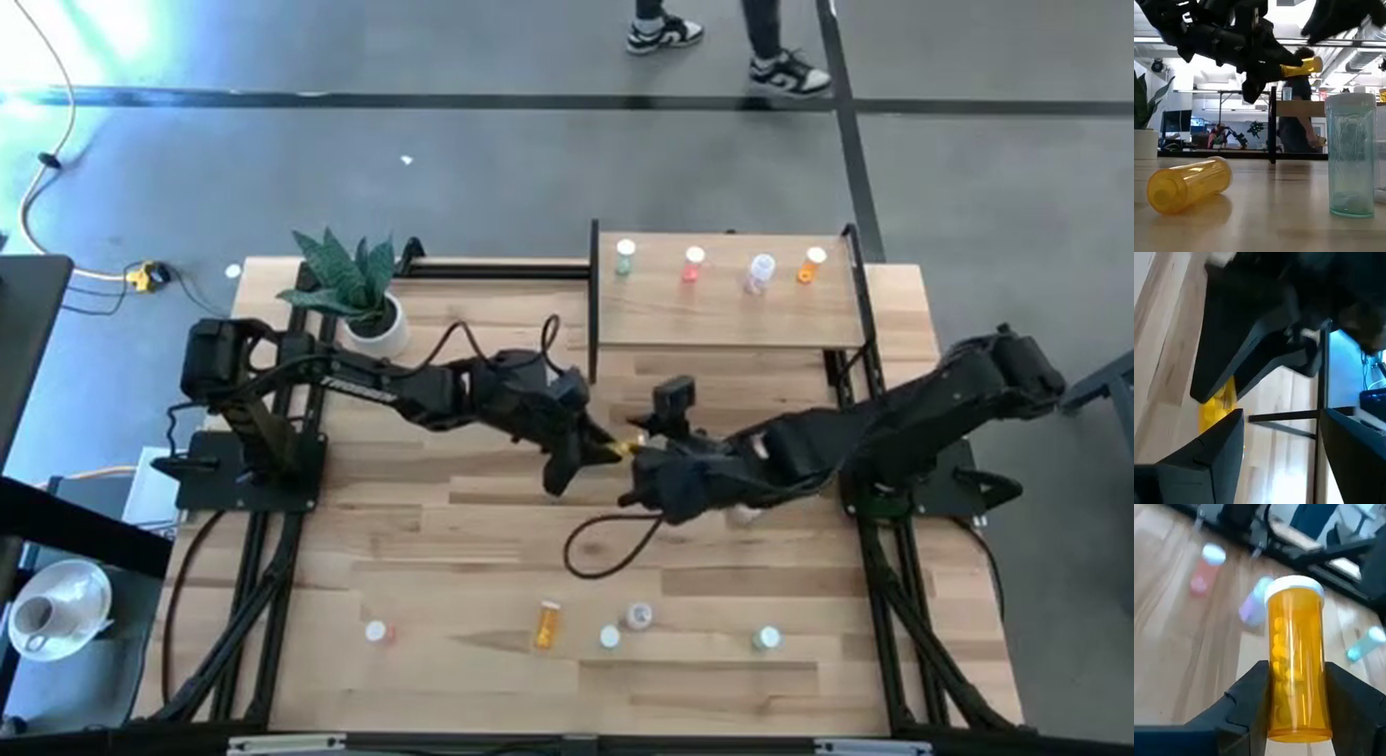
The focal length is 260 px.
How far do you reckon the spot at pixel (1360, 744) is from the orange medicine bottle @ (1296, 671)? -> About 32 mm.
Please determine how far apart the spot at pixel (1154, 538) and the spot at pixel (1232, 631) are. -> About 171 mm.
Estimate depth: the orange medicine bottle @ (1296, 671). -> About 93 mm.
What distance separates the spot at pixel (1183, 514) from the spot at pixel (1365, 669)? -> About 390 mm.
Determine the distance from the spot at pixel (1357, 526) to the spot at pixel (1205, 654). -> About 2512 mm.
